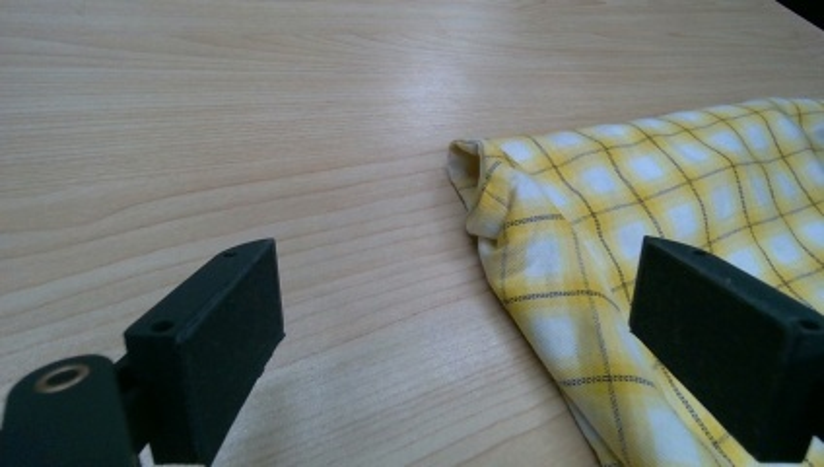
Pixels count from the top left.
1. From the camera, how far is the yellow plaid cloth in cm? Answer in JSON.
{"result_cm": 16}
